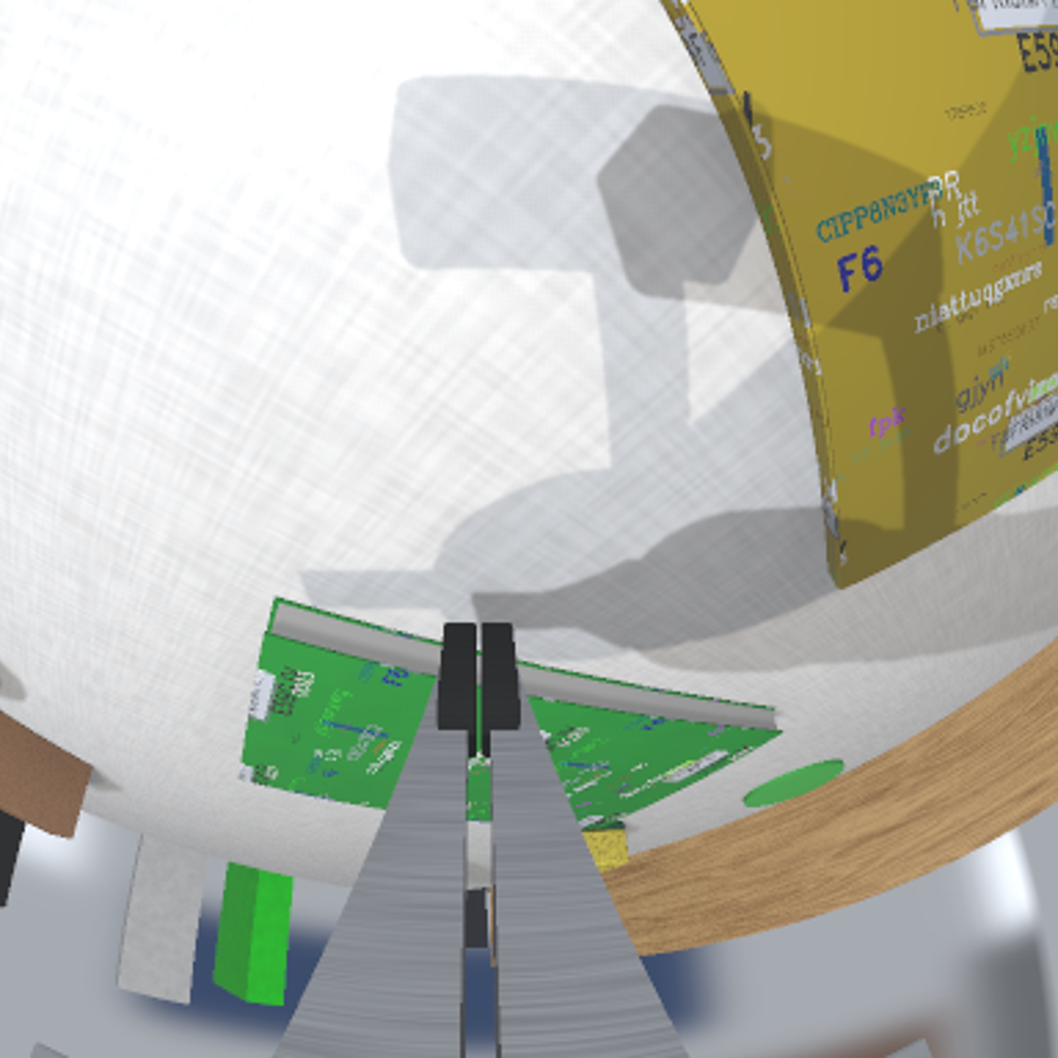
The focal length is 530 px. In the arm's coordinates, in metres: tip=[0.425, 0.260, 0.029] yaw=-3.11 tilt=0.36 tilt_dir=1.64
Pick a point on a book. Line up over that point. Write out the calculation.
Book: at (381, 679)
Where the gripper would land: (477, 589)
Error right in the image: about -0.032 m
Error up in the image: about -0.028 m
Image right, in the arm's axes = (cos(yaw), sin(yaw)) = (cos(-3.11), sin(-3.11)) = (-1.000, -0.032)
Image up, in the arm's axes = (-sin(yaw), cos(yaw)) = (0.032, -1.000)
Move = error right * image right + error up * image up = -0.032 * (-1.000, -0.032) + (-0.028) * (0.032, -1.000) = (0.031, 0.029) m
Goal = tip + move = (0.425, 0.260) + (0.031, 0.029) = (0.456, 0.289) m
Length of the move = sqrt(0.031^2 + 0.029^2) = 0.042 m
Lined up already (within 0.02 m)? 0.042 >= 0.02, so no
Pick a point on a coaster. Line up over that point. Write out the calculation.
Coaster: at (792, 775)
Where the gripper would land: (477, 589)
Error right in the image: about 0.234 m
Error up in the image: about -0.232 m
Image right, in the arm's axes = (cos(yaw), sin(yaw)) = (cos(-3.11), sin(-3.11)) = (-1.000, -0.032)
Image up, in the arm's axes = (-sin(yaw), cos(yaw)) = (0.032, -1.000)
Move = error right * image right + error up * image up = 0.234 * (-1.000, -0.032) + (-0.232) * (0.032, -1.000) = (-0.241, 0.225) m
Goal = tip + move = (0.425, 0.260) + (-0.241, 0.225) = (0.184, 0.485) m
Length of the move = sqrt((-0.241)^2 + 0.225^2) = 0.330 m
Lined up already (within 0.02 m)? 0.330 >= 0.02, so no
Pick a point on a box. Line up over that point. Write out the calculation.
Box: at (23, 772)
Where the gripper would land: (477, 589)
Error right in the image: about -0.336 m
Error up in the image: about -0.185 m
Image right, in the arm's axes = (cos(yaw), sin(yaw)) = (cos(-3.11), sin(-3.11)) = (-1.000, -0.032)
Image up, in the arm's axes = (-sin(yaw), cos(yaw)) = (0.032, -1.000)
Move = error right * image right + error up * image up = -0.336 * (-1.000, -0.032) + (-0.185) * (0.032, -1.000) = (0.330, 0.196) m
Goal = tip + move = (0.425, 0.260) + (0.330, 0.196) = (0.755, 0.456) m
Length of the move = sqrt(0.330^2 + 0.196^2) = 0.384 m
Lined up already (within 0.02 m)? 0.384 >= 0.02, so no
